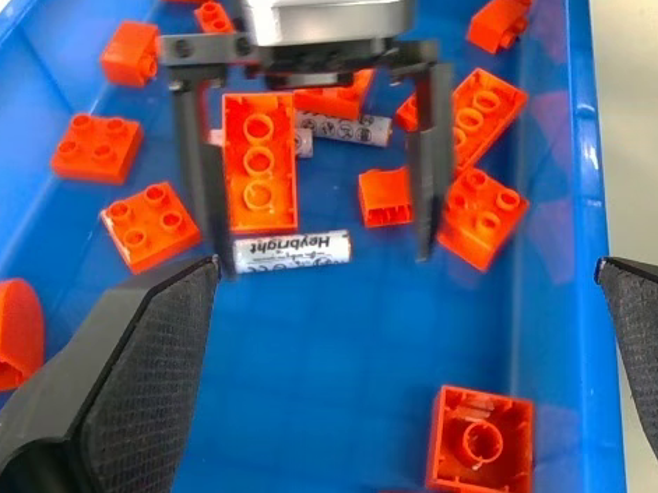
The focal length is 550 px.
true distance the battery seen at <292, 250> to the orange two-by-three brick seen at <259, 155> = 4.3 cm.
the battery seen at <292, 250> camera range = 20.6 cm.
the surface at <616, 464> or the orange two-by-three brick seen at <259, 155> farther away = The orange two-by-three brick seen at <259, 155>.
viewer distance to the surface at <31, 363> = 18.4 cm.
